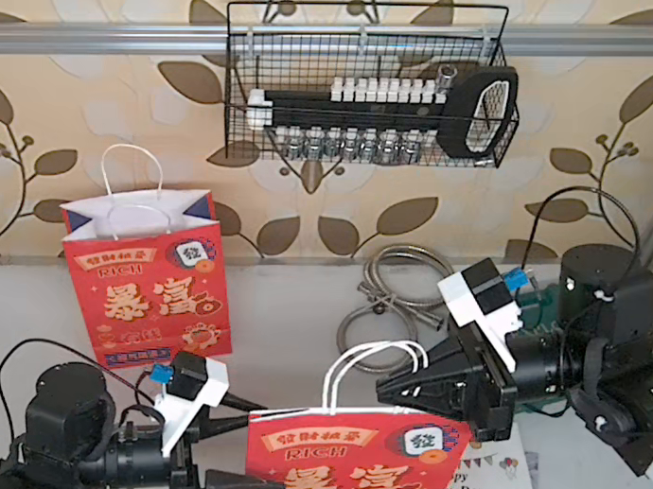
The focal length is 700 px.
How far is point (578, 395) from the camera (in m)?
0.549
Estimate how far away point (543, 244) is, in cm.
124.1
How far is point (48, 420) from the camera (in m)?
0.545
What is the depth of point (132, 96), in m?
1.014
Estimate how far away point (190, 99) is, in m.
1.020
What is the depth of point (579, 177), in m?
1.128
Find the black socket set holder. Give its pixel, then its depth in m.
(473, 113), 0.852 m
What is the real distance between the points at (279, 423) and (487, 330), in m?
0.193
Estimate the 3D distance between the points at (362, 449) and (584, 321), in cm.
22.7
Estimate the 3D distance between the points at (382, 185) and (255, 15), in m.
0.350
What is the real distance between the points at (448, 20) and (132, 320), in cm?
59.7
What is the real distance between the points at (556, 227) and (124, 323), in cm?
74.7
